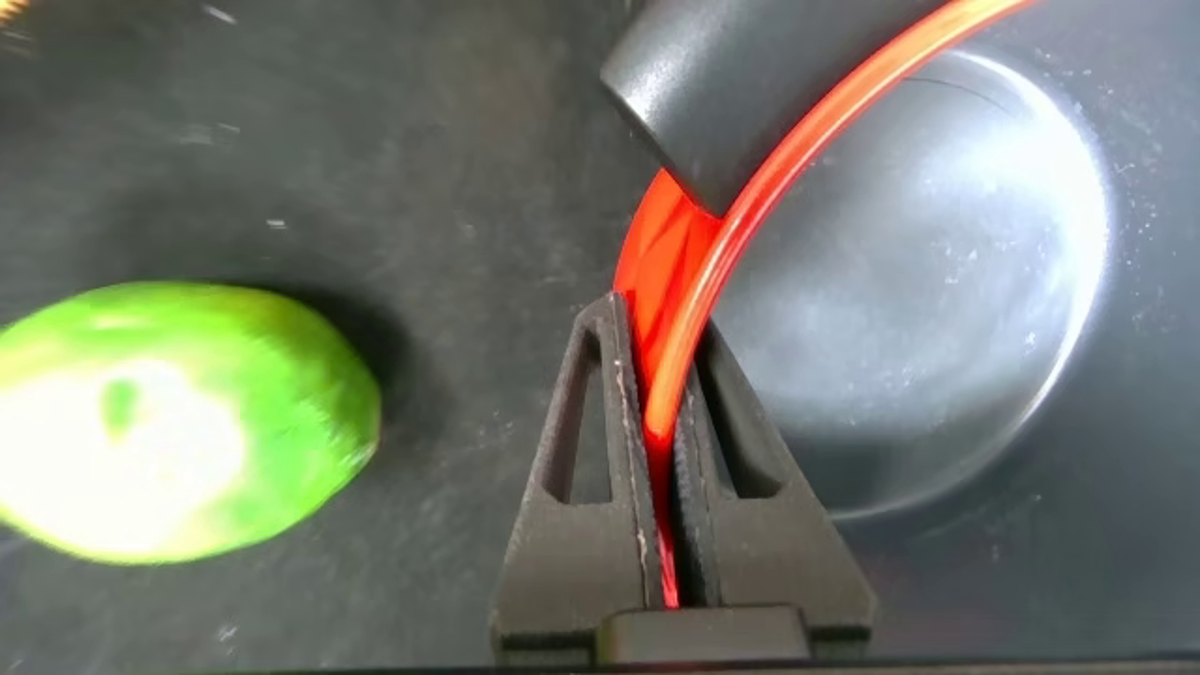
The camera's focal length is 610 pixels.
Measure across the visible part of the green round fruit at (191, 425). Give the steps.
Physical size ≈ 6.2 cm
Endpoints: (191, 284), (191, 559)
Size in pixels = 559 - 284 = 275 px
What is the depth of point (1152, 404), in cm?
15.6
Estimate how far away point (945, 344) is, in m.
0.169
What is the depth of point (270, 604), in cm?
19.8
